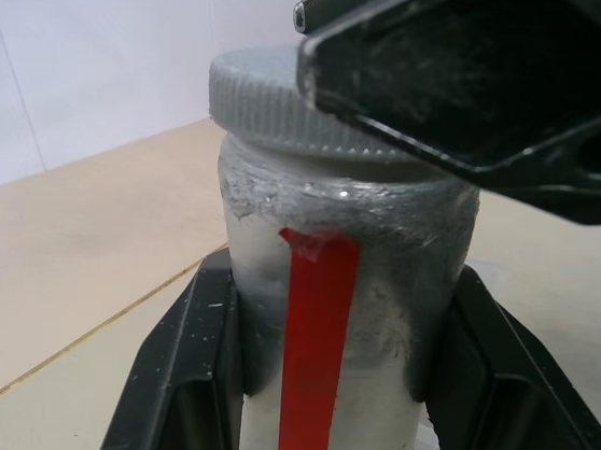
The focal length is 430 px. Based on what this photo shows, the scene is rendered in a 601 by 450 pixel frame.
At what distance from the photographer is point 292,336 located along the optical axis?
6.3 cm

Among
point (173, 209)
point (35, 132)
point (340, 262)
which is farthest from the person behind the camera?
point (35, 132)

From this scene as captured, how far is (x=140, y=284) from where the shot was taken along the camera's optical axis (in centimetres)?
31.2

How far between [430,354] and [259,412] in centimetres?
3.4

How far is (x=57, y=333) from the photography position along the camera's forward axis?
0.866 feet

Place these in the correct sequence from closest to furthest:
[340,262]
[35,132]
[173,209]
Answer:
[340,262] → [173,209] → [35,132]

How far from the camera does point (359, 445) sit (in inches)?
3.00

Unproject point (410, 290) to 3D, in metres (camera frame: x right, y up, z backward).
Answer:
(0.016, -0.009, -0.062)

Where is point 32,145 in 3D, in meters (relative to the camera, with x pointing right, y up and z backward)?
(-0.373, 0.111, -0.575)

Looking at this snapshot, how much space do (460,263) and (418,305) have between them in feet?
0.034

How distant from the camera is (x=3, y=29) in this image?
52.9cm

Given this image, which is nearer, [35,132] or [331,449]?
[331,449]

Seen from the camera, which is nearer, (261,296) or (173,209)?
(261,296)

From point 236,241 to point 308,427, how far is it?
0.113 ft

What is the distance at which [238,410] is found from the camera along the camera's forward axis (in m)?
0.071

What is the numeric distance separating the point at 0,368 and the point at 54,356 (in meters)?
0.029

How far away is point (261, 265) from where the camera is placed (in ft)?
0.209

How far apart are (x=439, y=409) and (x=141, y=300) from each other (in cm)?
26.0

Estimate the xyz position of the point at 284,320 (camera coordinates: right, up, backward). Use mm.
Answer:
(-2, -15, -66)

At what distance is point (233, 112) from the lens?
0.190 ft

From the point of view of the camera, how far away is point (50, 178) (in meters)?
0.573

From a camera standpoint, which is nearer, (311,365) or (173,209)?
(311,365)
